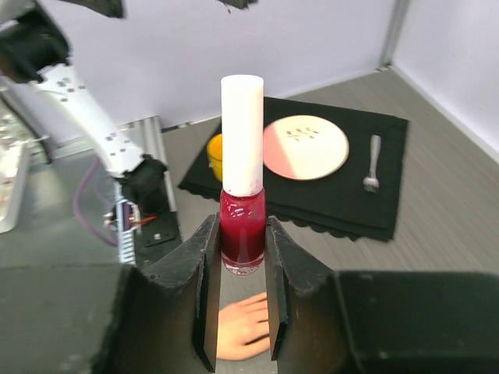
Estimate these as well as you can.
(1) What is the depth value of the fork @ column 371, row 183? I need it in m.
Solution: Roughly 0.646 m from the viewpoint.
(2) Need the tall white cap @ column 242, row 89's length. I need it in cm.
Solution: Roughly 4.5 cm at its longest.
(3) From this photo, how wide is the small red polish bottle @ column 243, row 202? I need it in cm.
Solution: Around 1.5 cm, I'd say.
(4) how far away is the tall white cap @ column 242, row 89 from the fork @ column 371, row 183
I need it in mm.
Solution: About 603 mm, straight-line.
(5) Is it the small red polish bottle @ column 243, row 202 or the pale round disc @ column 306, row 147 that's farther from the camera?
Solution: The pale round disc lies farther out.
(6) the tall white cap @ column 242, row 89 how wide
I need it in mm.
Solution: 15 mm
